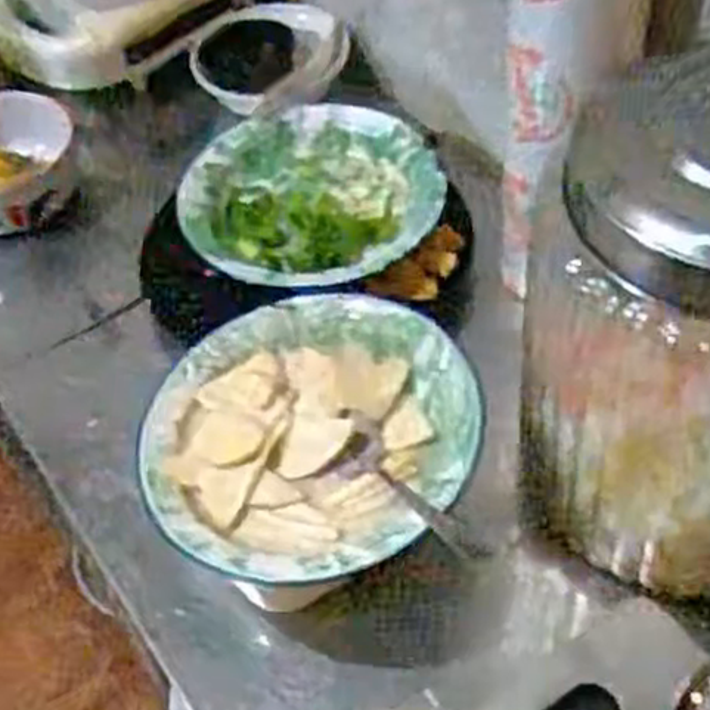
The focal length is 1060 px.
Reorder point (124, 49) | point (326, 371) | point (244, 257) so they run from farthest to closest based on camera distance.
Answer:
point (124, 49)
point (244, 257)
point (326, 371)

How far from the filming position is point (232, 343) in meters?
0.737

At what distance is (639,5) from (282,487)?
0.370 metres

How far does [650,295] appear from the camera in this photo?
0.514m

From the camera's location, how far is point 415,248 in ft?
2.725

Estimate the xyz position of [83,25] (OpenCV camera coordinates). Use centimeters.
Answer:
(-26.5, -32.1, 101.9)

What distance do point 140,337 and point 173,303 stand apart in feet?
0.131

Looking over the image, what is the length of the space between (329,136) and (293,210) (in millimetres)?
93

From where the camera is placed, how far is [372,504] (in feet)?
2.112

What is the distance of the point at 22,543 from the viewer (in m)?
0.883

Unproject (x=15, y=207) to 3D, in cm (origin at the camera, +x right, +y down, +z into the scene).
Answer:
(-30.3, -13.2, 93.4)

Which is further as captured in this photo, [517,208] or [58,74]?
[58,74]

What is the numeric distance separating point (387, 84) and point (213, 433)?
0.488 metres

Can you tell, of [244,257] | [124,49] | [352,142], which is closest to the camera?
[244,257]

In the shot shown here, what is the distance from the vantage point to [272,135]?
0.938m

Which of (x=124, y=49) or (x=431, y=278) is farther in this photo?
(x=124, y=49)

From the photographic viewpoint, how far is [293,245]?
0.866m

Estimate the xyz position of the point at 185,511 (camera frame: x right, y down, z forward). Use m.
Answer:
(-0.105, 0.096, 0.652)

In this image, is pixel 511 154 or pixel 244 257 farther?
pixel 244 257

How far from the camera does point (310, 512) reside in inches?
25.68

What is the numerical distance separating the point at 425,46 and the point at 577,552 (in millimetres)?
526

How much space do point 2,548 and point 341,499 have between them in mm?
366

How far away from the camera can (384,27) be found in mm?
1033
